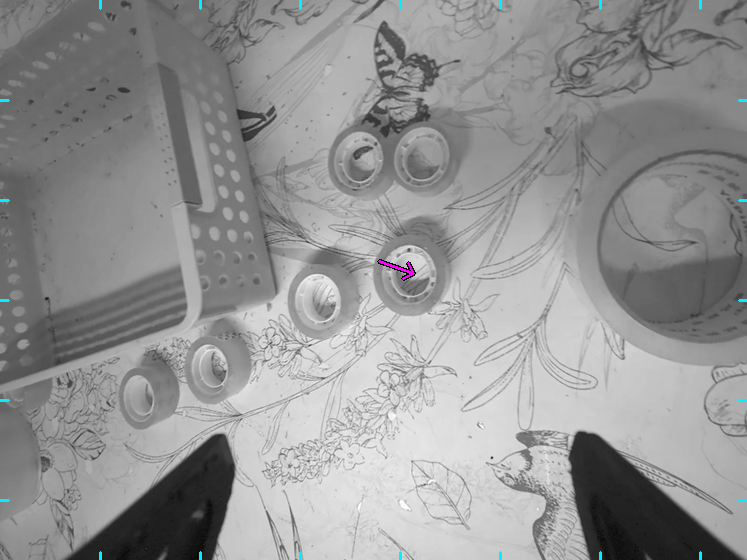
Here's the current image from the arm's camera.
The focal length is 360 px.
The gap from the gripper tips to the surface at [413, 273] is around fifteen centimetres.
